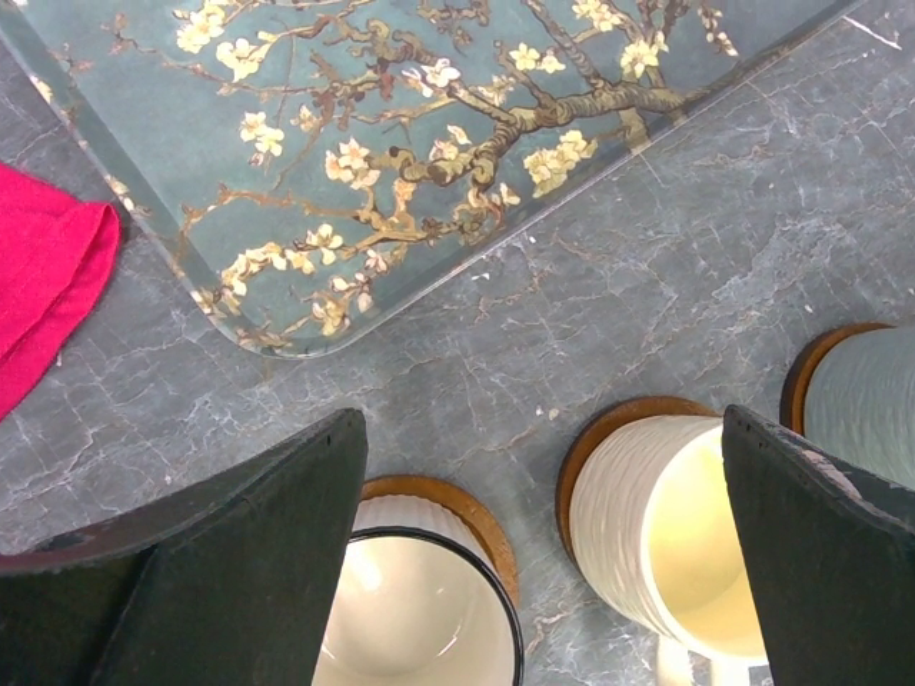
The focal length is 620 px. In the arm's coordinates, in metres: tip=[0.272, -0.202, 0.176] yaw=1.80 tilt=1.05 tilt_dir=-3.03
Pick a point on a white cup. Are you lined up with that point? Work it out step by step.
White cup: pixel (423, 629)
Where the gripper would land if it went straight down: (479, 431)
Offset right in the picture ≈ -0.025 m
Offset up in the picture ≈ -0.091 m
Picture right, in the arm's axes = (cos(yaw), sin(yaw)) = (cos(1.80), sin(1.80)) = (-0.227, 0.974)
Picture up, in the arm's axes = (-sin(yaw), cos(yaw)) = (-0.974, -0.227)
Move = offset right × picture right + offset up × picture up = -0.025 × (-0.227, 0.974) + (-0.091) × (-0.974, -0.227) = (0.094, -0.004) m
Target = tip + move = (0.272, -0.202) + (0.094, -0.004) = (0.366, -0.206) m
Distance to move = √(0.094² + (-0.004)²) = 0.094 m
Lined up (within 0.02 m)? 0.094 ≥ 0.02, so no
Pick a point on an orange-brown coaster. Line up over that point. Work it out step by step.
Orange-brown coaster: pixel (431, 489)
Where the gripper would land if it went straight down: (479, 431)
Offset right in the picture ≈ -0.023 m
Offset up in the picture ≈ -0.028 m
Picture right, in the arm's axes = (cos(yaw), sin(yaw)) = (cos(1.80), sin(1.80)) = (-0.227, 0.974)
Picture up, in the arm's axes = (-sin(yaw), cos(yaw)) = (-0.974, -0.227)
Move = offset right × picture right + offset up × picture up = -0.023 × (-0.227, 0.974) + (-0.028) × (-0.974, -0.227) = (0.032, -0.016) m
Target = tip + move = (0.272, -0.202) + (0.032, -0.016) = (0.304, -0.218) m
Distance to move = √(0.032² + (-0.016)²) = 0.036 m
Lined up to begin with (within 0.02 m)? 0.036 ≥ 0.02, so no
